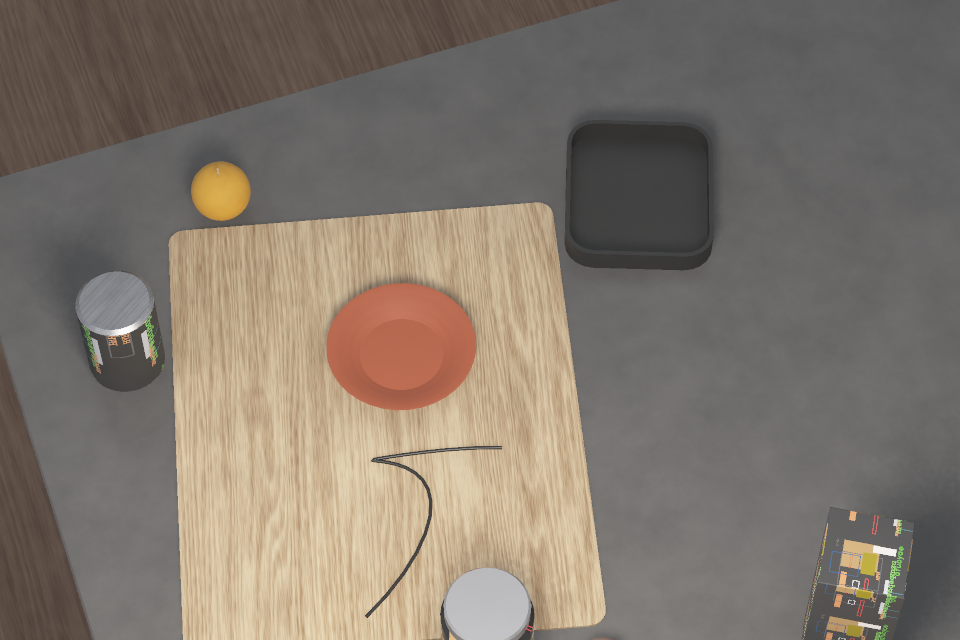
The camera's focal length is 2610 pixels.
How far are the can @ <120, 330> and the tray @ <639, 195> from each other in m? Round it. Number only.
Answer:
0.6
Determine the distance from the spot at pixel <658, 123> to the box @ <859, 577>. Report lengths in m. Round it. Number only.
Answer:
0.7
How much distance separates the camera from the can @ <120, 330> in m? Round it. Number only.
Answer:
2.4
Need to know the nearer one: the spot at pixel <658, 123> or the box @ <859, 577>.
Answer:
box @ <859, 577>
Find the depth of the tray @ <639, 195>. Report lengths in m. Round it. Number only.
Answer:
2.7
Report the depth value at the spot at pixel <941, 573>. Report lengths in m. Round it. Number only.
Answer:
2.4
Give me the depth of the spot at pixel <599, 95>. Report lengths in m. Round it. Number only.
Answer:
2.7
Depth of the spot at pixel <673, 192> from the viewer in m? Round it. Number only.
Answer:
2.7
